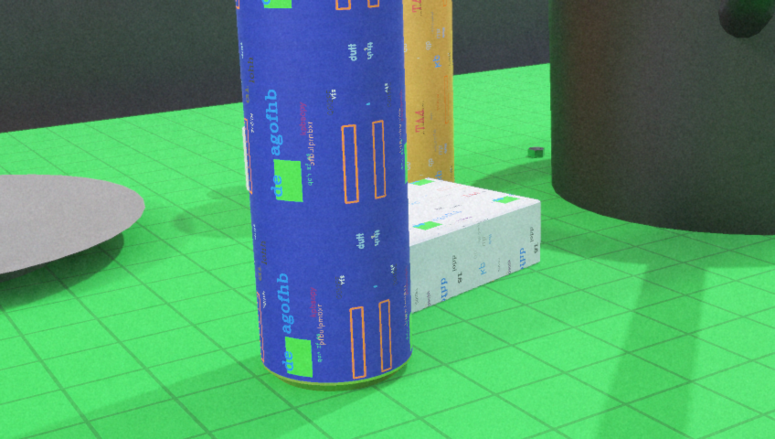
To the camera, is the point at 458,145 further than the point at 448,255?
Yes

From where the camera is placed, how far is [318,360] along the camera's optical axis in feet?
1.13

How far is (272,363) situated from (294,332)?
0.70 inches

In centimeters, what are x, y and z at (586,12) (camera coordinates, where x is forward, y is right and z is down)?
(52.2, 9.8, -10.2)

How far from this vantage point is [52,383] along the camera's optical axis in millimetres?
366

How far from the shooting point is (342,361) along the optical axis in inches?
13.59

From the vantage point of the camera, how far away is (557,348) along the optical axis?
380 millimetres

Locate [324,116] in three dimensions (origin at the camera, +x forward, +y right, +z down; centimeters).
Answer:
(32.3, -1.9, -3.1)

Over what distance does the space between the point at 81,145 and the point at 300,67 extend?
1.556 feet

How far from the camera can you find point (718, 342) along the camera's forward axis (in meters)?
0.38

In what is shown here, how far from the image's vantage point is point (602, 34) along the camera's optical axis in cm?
51.5

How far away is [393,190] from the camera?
341 mm

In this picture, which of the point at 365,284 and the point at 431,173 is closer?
the point at 365,284

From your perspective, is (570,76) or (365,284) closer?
(365,284)

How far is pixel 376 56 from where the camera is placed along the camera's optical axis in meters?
0.32

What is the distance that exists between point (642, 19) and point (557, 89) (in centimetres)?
8.0

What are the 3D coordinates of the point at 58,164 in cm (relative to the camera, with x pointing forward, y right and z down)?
(69.8, -21.6, -3.6)

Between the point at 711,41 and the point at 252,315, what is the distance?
24.0cm

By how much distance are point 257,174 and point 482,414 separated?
0.341 ft

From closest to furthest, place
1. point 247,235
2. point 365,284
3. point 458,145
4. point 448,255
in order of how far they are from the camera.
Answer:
point 365,284, point 448,255, point 247,235, point 458,145

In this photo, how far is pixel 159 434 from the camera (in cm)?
32.7

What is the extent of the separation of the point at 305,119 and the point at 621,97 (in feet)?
0.78

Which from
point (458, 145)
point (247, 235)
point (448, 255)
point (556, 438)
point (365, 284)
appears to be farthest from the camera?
point (458, 145)
